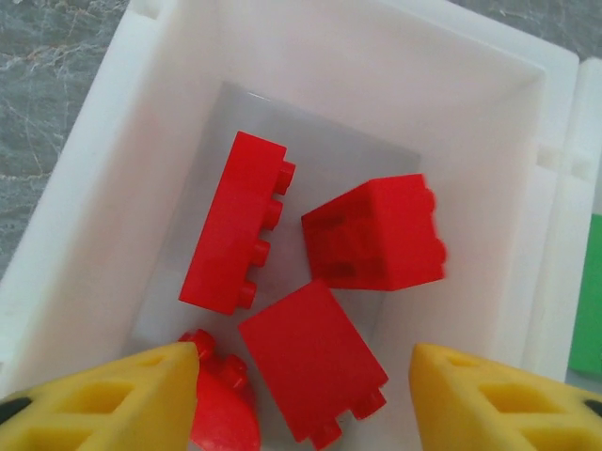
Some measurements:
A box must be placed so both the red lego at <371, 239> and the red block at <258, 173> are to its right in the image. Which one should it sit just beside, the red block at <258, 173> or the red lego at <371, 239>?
the red block
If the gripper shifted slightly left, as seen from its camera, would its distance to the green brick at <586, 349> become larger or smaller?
larger
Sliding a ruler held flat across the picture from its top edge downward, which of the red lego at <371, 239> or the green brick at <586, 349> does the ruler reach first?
the red lego
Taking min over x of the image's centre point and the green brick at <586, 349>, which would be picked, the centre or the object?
the centre
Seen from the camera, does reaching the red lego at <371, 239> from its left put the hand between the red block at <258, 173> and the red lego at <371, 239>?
yes
